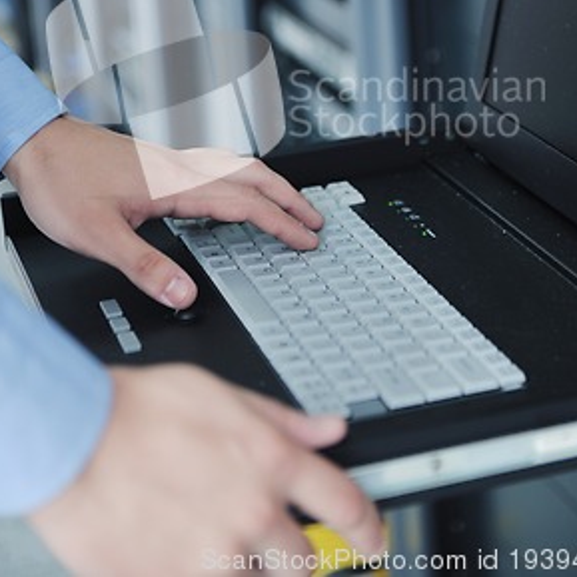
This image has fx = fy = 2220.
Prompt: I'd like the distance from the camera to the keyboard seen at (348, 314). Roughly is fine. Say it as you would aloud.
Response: one hundred twenty-eight centimetres

